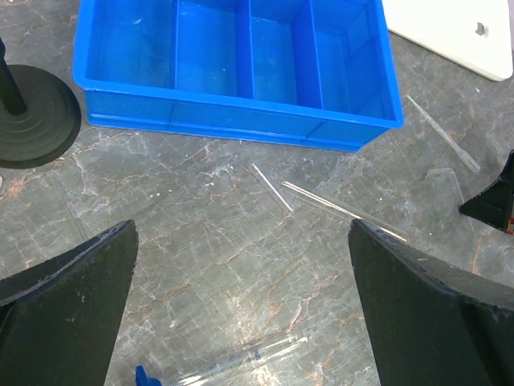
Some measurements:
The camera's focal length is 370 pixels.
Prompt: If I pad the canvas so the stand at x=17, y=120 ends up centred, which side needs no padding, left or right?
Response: Right.

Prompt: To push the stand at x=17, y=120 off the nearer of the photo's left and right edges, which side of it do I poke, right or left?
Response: Right.

